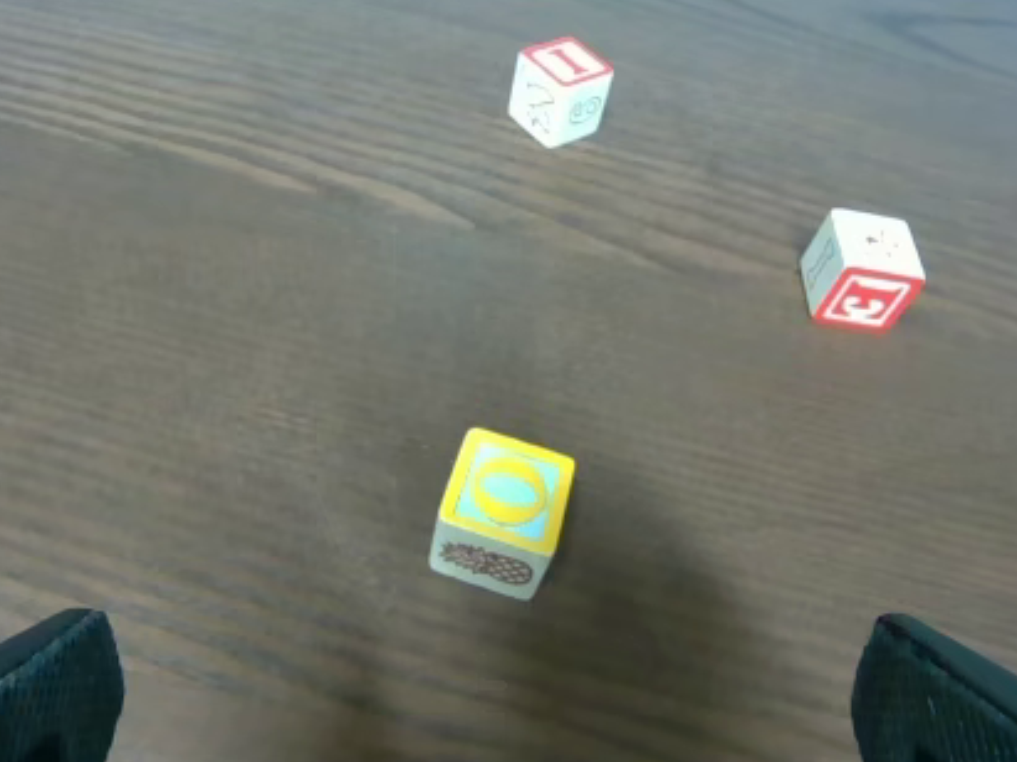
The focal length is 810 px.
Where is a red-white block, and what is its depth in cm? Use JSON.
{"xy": [862, 273], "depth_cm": 28.1}
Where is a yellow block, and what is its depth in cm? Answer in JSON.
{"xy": [506, 466], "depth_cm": 20.8}
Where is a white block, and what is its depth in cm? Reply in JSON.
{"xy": [560, 72], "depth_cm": 32.7}
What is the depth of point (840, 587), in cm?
23.5
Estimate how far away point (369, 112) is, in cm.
34.3
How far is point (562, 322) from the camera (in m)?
0.283
